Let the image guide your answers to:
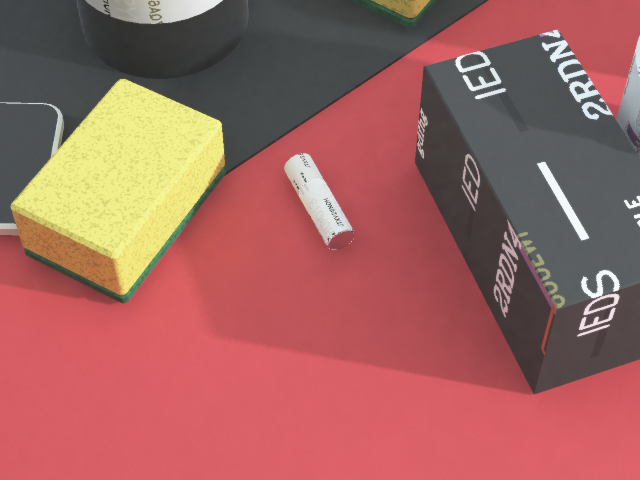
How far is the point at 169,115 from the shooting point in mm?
625

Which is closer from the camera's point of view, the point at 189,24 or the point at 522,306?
the point at 522,306

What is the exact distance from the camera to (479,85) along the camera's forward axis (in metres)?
0.596

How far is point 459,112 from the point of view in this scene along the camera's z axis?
1.927 ft

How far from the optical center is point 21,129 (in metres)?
0.660

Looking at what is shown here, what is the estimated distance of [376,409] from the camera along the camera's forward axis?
1.916ft

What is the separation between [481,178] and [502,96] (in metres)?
0.044

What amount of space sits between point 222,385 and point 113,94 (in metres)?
0.148

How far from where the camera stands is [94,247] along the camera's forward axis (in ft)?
1.917

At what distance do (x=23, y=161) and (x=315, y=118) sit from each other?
145 millimetres

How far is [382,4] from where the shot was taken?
2.324 ft

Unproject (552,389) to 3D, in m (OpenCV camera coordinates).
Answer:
(0.101, 0.065, 0.590)

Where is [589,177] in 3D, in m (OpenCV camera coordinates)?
(0.113, -0.026, 0.567)

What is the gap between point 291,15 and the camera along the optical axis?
71.6 centimetres

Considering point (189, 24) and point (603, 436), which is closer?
point (603, 436)

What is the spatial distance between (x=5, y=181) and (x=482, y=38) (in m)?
0.256

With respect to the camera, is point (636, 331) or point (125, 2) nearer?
point (636, 331)
